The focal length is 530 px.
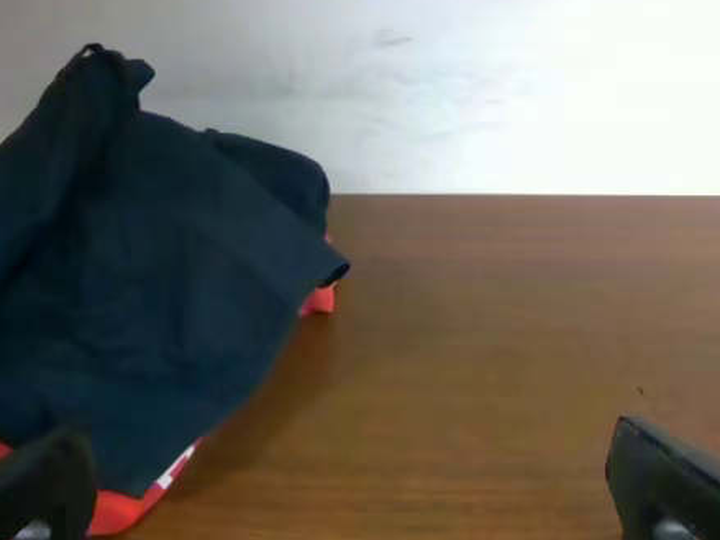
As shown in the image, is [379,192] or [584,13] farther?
[379,192]

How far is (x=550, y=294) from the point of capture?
435mm

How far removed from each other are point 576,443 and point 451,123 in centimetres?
37.9

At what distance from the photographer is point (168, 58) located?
577mm

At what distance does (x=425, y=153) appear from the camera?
0.603 meters

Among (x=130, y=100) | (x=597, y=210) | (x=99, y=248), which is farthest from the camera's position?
(x=597, y=210)

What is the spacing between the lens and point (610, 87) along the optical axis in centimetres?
54.4

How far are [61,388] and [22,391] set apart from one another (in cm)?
1.9

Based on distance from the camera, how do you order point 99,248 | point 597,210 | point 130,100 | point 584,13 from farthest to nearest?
point 597,210 > point 584,13 > point 130,100 > point 99,248

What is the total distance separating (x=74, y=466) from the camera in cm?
8.9

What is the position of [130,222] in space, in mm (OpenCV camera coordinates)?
(-139, -29, 320)

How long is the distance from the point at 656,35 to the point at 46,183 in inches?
21.62

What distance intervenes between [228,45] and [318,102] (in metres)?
0.112

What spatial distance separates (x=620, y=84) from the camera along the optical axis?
542mm

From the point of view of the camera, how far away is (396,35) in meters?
0.541

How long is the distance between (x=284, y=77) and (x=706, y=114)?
44.5 cm

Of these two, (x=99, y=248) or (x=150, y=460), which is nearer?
(x=150, y=460)

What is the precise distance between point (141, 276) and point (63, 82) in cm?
15.5

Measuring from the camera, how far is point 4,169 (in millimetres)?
310

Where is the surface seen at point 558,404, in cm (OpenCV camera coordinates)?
(12.4, 8.4, 33.3)

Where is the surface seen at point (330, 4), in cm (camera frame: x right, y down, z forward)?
(-3.0, -26.9, 53.1)

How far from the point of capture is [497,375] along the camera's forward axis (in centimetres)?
35.9

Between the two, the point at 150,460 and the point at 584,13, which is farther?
the point at 584,13
